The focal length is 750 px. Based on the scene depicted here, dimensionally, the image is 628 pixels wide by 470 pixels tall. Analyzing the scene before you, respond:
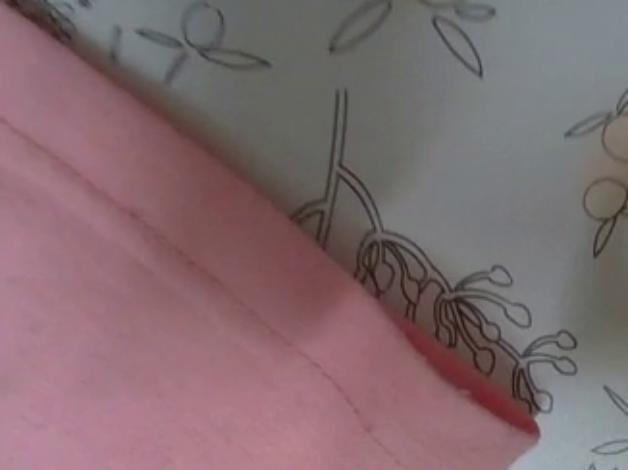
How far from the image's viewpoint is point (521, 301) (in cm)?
10.9

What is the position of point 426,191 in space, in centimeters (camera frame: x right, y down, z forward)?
(1.7, -0.6, 11.0)

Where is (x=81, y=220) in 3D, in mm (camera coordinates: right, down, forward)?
(-38, -2, 129)

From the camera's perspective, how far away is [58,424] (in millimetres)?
142

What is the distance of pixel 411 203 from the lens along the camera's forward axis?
0.111m

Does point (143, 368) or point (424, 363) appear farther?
point (143, 368)

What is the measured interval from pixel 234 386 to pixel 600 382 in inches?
2.32

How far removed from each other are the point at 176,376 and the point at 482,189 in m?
0.061

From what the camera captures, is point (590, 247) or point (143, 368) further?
point (143, 368)

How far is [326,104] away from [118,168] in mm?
36

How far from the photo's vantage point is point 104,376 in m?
0.136

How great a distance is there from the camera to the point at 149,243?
0.125 m

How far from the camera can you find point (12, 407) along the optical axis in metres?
0.145

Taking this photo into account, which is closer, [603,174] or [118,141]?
[603,174]

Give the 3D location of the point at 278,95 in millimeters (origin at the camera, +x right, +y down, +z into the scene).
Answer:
(-5, -21, 113)

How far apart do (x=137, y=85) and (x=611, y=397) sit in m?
0.087

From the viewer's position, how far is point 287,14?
110 mm

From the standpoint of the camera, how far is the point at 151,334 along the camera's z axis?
0.130 meters

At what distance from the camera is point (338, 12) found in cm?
10.7

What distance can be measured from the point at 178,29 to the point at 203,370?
55 mm

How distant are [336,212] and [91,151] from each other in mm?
41
